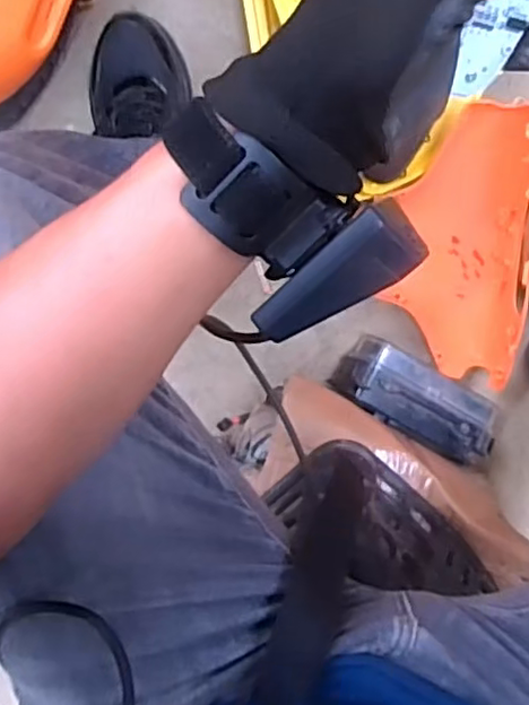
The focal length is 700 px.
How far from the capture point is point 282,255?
0.865ft

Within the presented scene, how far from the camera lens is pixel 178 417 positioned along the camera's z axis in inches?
15.19

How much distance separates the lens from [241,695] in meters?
0.393

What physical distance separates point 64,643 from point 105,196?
23.1 centimetres

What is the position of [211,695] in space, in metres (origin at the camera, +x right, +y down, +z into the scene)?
(-0.025, 0.177, 0.390)

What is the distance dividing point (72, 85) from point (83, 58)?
0.104 ft

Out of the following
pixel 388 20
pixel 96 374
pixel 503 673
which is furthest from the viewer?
pixel 503 673

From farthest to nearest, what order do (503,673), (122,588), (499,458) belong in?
1. (499,458)
2. (503,673)
3. (122,588)

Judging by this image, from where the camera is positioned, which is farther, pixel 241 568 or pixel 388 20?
pixel 241 568

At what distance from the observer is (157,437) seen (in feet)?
1.206

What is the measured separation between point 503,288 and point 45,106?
1.740ft

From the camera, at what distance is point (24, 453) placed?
0.853ft

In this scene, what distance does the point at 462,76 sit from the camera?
0.267 m

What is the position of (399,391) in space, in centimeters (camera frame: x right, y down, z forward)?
(15.1, 4.1, 77.0)

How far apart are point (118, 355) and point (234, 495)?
0.189m

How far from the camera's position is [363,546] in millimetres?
592

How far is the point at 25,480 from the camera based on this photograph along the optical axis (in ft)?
0.876

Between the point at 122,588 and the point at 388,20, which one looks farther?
the point at 122,588

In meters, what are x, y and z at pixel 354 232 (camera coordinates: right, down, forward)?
(0.034, -0.045, 0.252)

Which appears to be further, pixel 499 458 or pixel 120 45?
pixel 499 458

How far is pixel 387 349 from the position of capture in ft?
2.525

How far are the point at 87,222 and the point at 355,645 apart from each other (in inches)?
10.83

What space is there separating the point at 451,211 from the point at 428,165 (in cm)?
6.4
